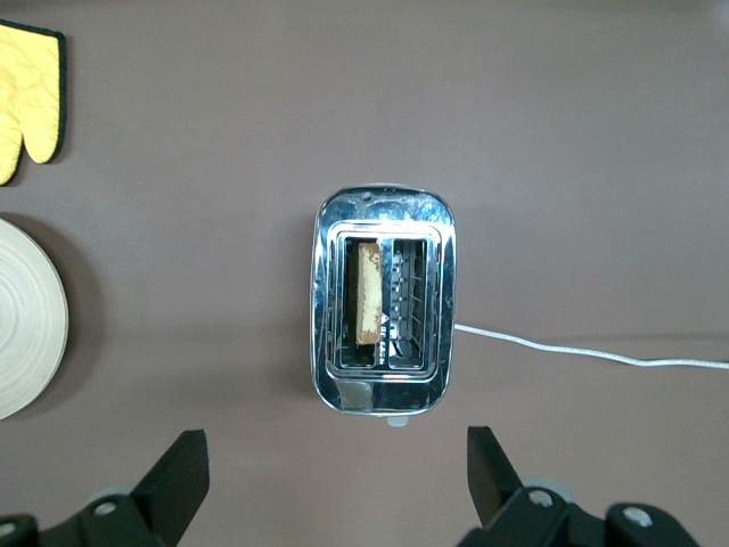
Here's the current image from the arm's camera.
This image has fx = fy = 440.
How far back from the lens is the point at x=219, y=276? 25.2 inches
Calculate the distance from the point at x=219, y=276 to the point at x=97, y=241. 7.2 inches
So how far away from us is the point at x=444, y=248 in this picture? 18.4 inches
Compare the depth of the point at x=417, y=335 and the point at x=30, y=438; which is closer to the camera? the point at x=417, y=335
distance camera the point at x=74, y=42 24.3 inches
